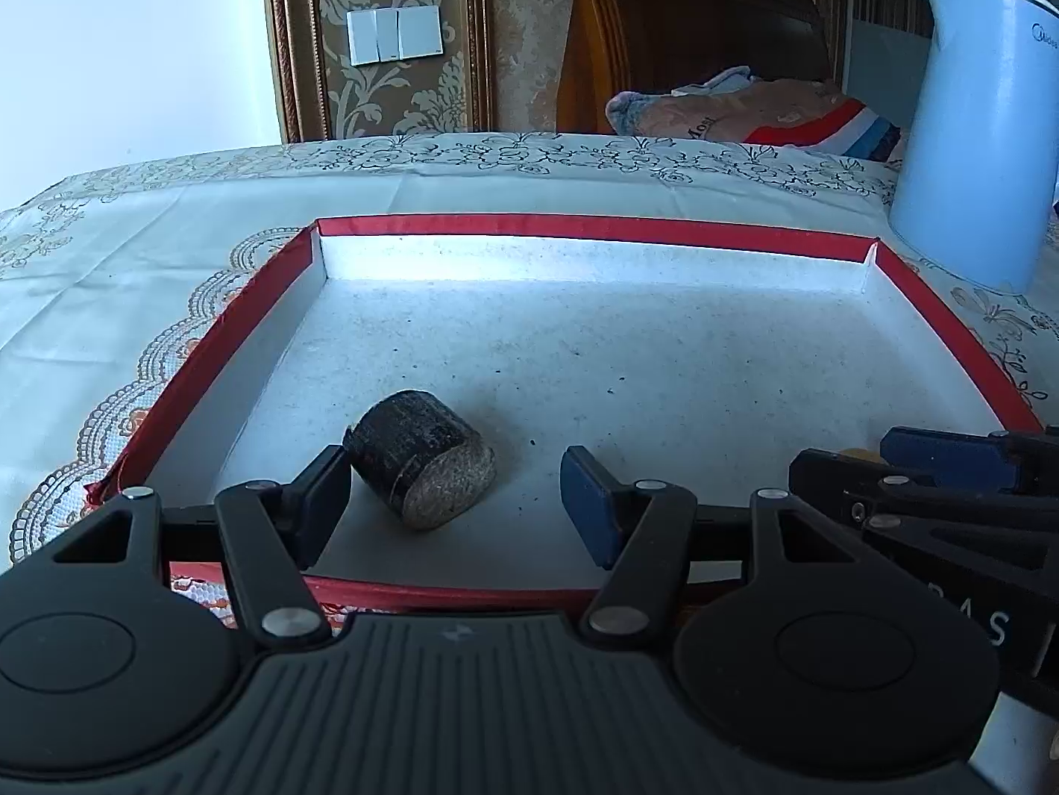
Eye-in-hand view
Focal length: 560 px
> What is the true 3D distance from the dark cylindrical chunk at pixel [422, 466] to the red-rimmed tray at pixel [596, 231]?
17.0 cm
> Please tell me the depth of the dark cylindrical chunk as seen from the camera.
14.3 cm
> Is the breadth of the dark cylindrical chunk smaller than 2 cm? (yes/no)
No
